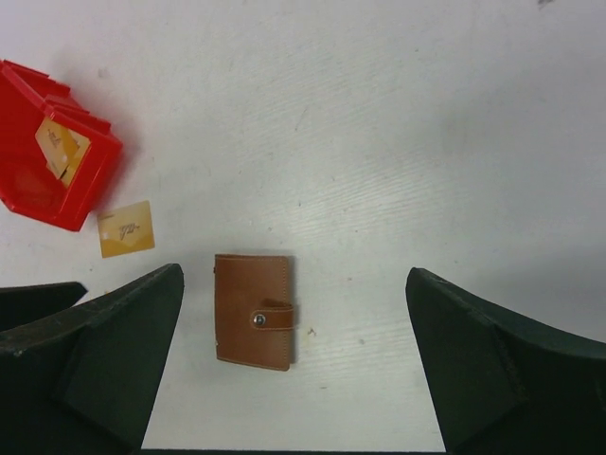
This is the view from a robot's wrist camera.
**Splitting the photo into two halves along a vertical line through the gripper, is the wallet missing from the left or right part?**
right

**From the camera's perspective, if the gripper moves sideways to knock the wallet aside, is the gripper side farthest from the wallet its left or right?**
right

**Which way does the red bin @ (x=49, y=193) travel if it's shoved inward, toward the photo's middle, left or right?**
right

